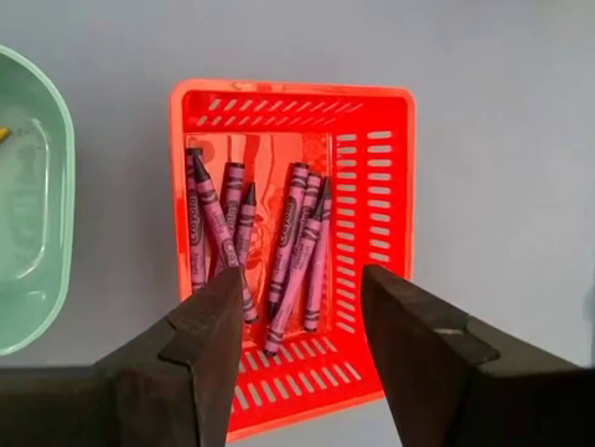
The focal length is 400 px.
whats closer to the camera the green tray at 42,250 or point 300,168 green tray at 42,250
Find out if the red tray at 376,186 is farther than 300 mm from the camera
(Y/N) N.
Checking: how far is point 436,242 from my camera right now? (in millimeters) A rough figure will do. Just the number. 288
